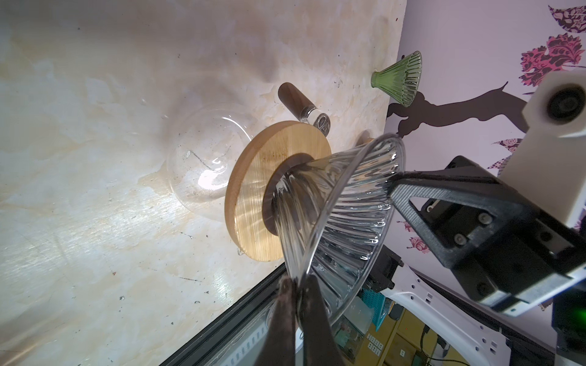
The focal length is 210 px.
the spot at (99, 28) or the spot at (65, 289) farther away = The spot at (65, 289).
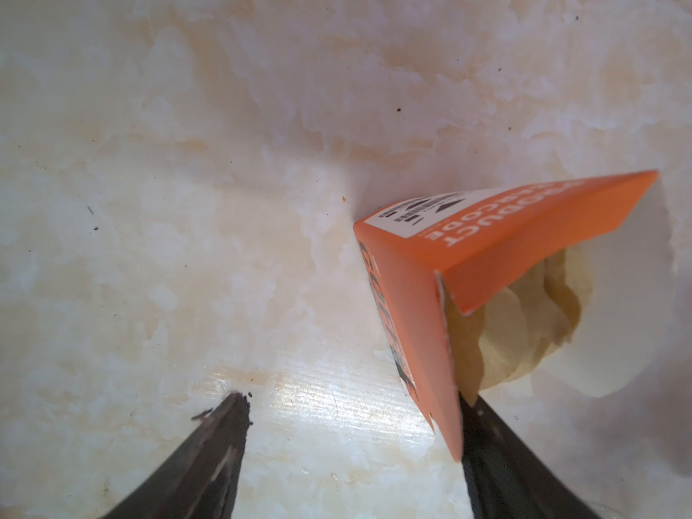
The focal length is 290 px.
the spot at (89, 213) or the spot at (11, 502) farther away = The spot at (11, 502).
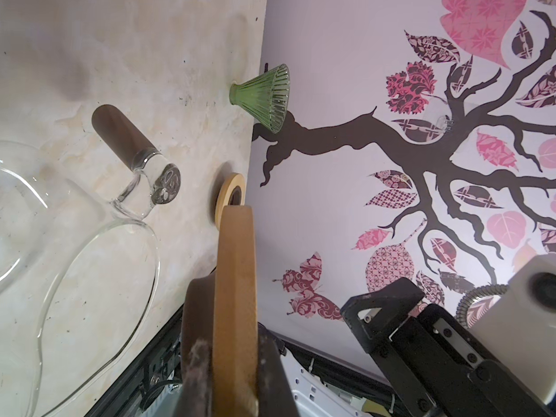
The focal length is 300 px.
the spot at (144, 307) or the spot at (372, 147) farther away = The spot at (372, 147).
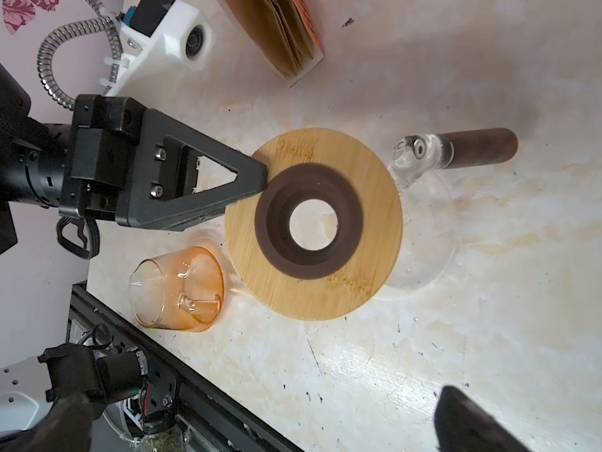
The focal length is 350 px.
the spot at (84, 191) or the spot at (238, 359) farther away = The spot at (238, 359).
